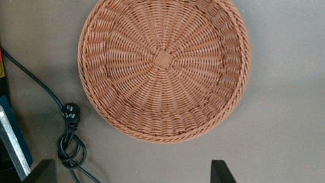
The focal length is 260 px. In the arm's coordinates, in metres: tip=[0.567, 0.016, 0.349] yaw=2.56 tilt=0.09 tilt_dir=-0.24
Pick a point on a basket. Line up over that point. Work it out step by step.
Basket: at (164, 55)
Where the gripper would land: (162, 72)
Error right in the picture ~ 0.004 m
Error up in the picture ~ 0.031 m
Picture right, in the arm's axes = (cos(yaw), sin(yaw)) = (cos(2.56), sin(2.56)) = (-0.836, 0.549)
Picture up, in the arm's axes = (-sin(yaw), cos(yaw)) = (-0.549, -0.836)
Move = error right * picture right + error up * picture up = 0.004 * (-0.836, 0.549) + 0.031 * (-0.549, -0.836) = (-0.020, -0.024) m
New position = tip + move = (0.567, 0.016) + (-0.020, -0.024) = (0.547, -0.008) m
Length of the move = sqrt((-0.020)**2 + (-0.024)**2) = 0.031 m
Lined up before moving (within 0.02 m)? 0.031 >= 0.02, so no
